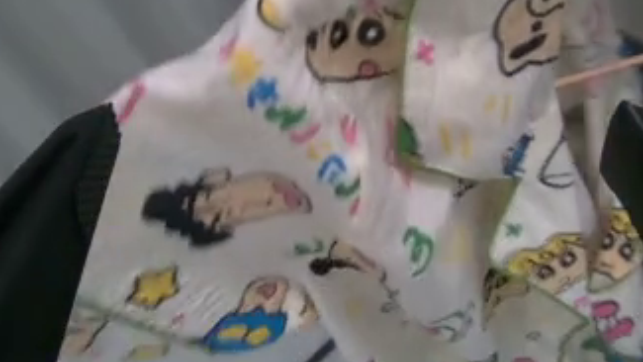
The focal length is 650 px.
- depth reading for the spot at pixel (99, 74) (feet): 4.3
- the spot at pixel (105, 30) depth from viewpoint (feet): 4.2
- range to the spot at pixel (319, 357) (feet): 4.4
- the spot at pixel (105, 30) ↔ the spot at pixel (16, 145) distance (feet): 1.0
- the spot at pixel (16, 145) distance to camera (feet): 4.2
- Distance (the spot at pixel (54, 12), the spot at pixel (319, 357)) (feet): 2.8
